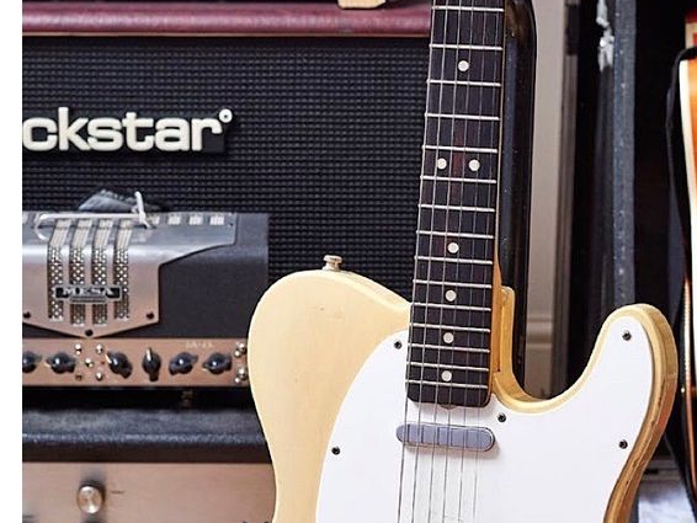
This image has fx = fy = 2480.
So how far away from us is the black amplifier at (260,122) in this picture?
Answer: 2.25m
